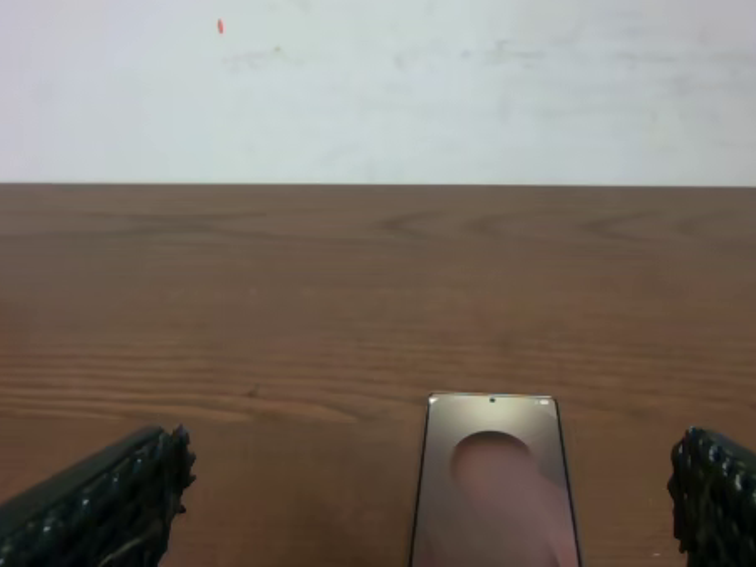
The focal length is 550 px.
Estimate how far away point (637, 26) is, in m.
0.536
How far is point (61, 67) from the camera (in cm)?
54.2
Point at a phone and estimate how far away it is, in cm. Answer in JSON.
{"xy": [497, 515], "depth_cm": 25.7}
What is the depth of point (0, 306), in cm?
40.6
